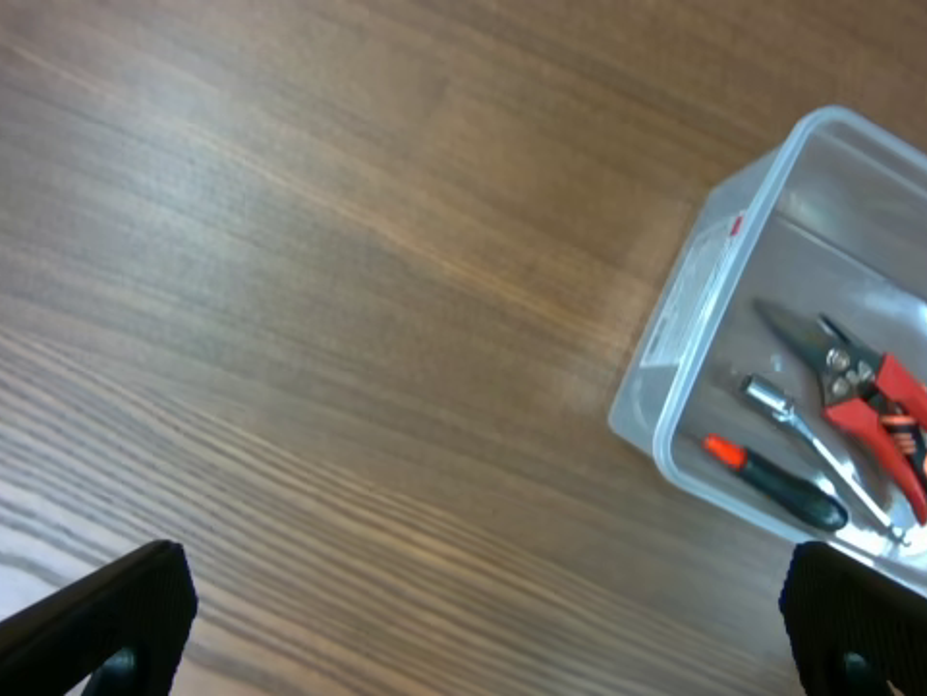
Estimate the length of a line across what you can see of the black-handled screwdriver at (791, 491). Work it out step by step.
Physical size: about 9.6 cm
Opposite edges: (711, 435), (843, 527)
Size in the image = sqrt((843 - 711)^2 + (527 - 435)^2) = 161 px
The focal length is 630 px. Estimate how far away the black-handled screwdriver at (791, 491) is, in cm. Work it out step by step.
Distance = focal length * physical size / size in the image = 630 * 9.6 / 161 = 37.6 cm
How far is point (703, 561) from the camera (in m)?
0.375
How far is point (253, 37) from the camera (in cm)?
33.3
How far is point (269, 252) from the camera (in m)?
0.334
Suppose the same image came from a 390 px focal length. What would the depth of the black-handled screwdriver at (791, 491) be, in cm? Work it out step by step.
Distance = focal length * physical size / size in the image = 390 * 9.6 / 161 = 23.3 cm
